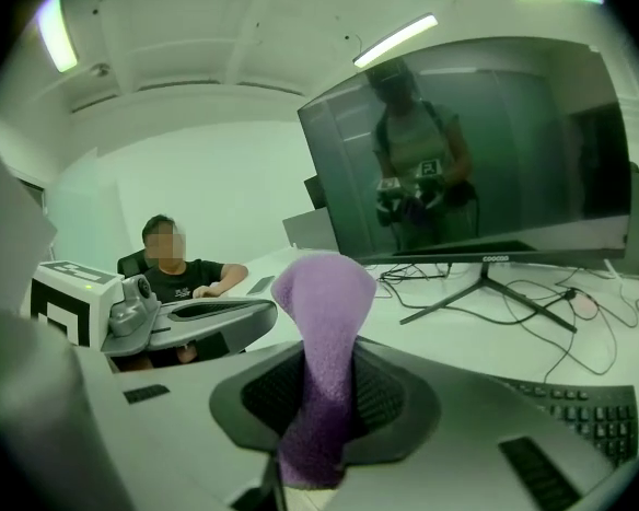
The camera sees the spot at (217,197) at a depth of 180 centimeters.
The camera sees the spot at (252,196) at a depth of 204 centimeters.
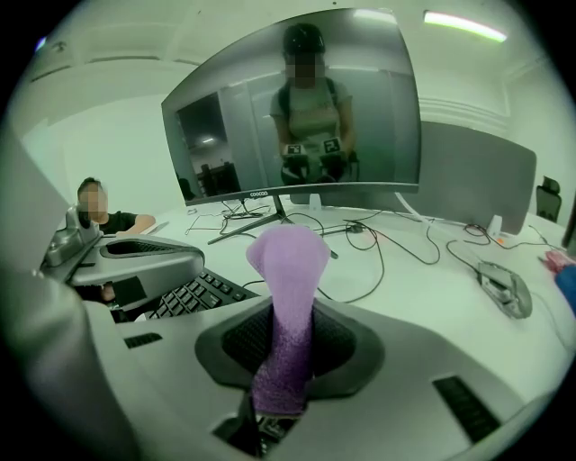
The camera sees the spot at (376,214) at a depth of 35 centimeters.
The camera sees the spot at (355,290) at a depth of 16 centimeters.
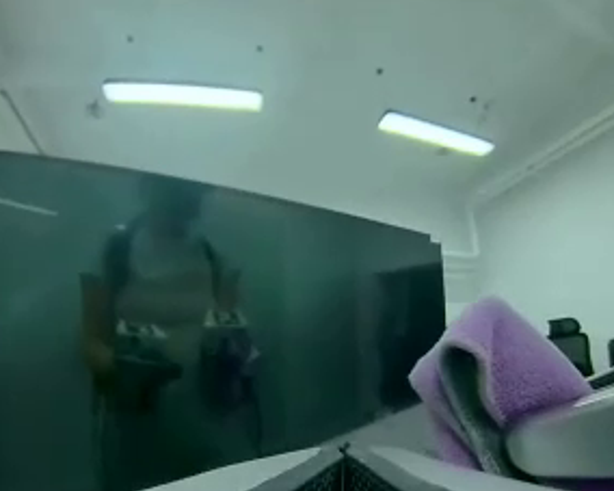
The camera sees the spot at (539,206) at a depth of 312 centimeters.
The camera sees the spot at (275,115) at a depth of 332 centimeters.
